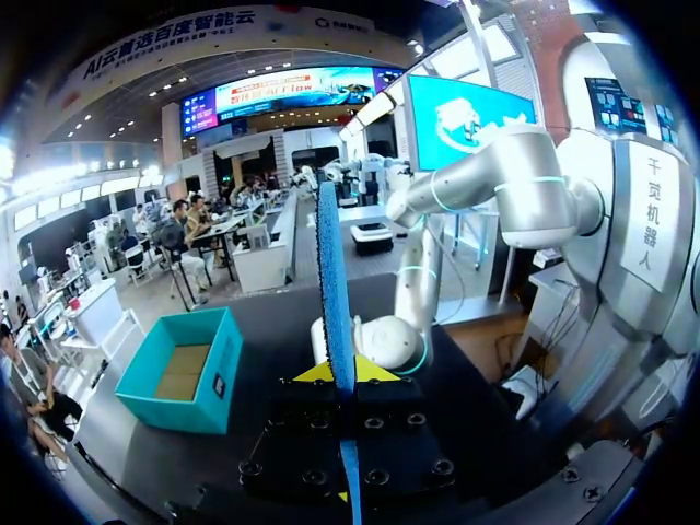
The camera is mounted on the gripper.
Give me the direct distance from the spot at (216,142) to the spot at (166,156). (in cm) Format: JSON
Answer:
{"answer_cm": 163.2}
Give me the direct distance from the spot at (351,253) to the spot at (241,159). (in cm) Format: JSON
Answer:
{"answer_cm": 476.9}
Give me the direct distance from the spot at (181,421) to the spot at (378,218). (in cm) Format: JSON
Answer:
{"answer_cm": 203.0}
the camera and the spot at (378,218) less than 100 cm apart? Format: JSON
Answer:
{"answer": false}
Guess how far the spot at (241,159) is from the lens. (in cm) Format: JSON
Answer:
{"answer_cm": 564.1}
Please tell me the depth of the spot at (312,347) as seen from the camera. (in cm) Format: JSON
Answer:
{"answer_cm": 66.7}
